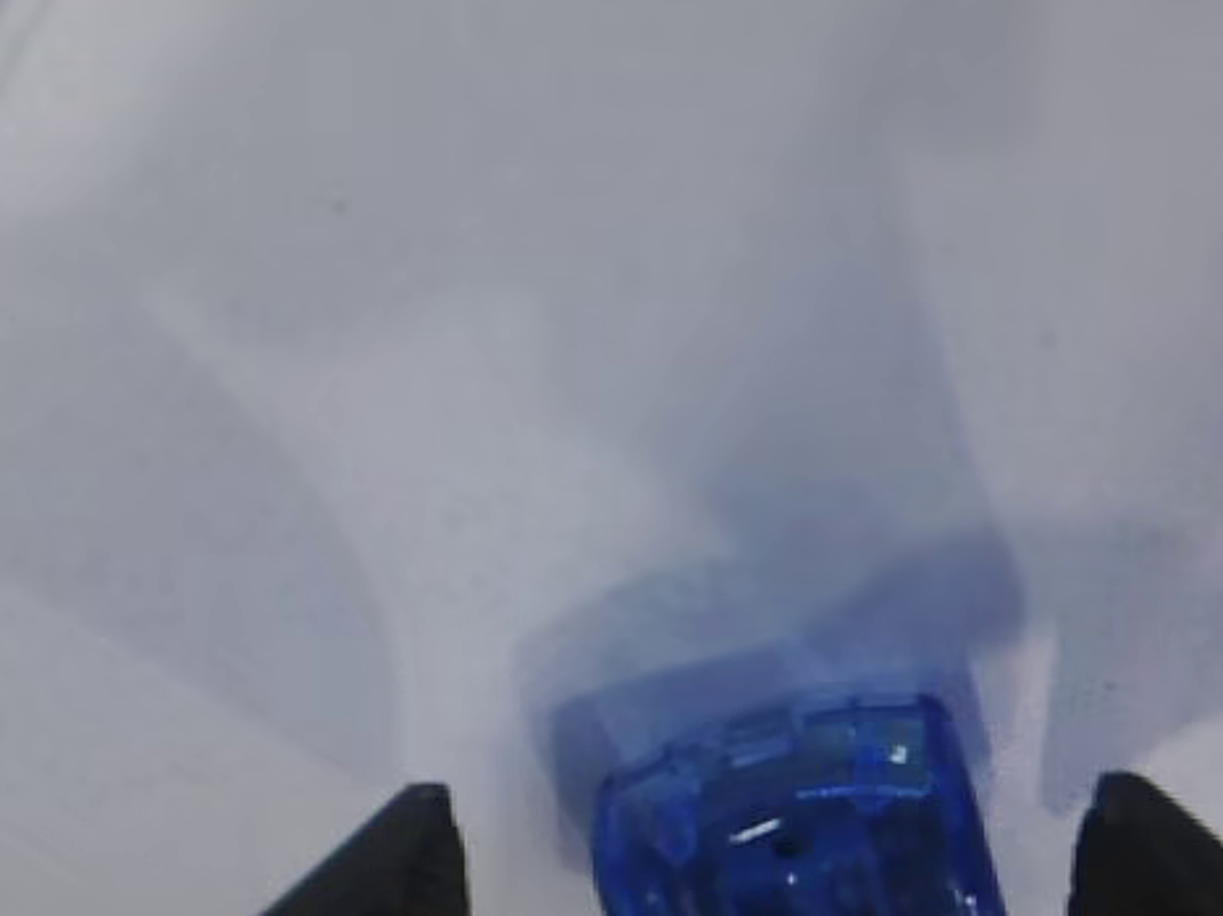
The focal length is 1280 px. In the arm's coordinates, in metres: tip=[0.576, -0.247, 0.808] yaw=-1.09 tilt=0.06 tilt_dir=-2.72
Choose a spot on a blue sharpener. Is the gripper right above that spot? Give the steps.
Blue sharpener: pixel (799, 896)
Spot straight below the gripper: (764, 816)
Offset right in the picture ≈ 0.003 m
Offset up in the picture ≈ -0.006 m
Picture right, in the arm's axes = (cos(yaw), sin(yaw)) = (cos(-1.09), sin(-1.09)) = (0.462, -0.887)
Picture up, in the arm's axes = (-sin(yaw), cos(yaw)) = (0.887, 0.462)
Move = offset right × picture right + offset up × picture up = 0.003 × (0.462, -0.887) + (-0.006) × (0.887, 0.462) = (-0.004, -0.005) m
Goal = tip + move = (0.576, -0.247) + (-0.004, -0.005) = (0.572, -0.252) m
Length of the move = √((-0.004)² + (-0.005)²) = 0.006 m
Lined up (within 0.02 m)? 0.006 < 0.02, so yes
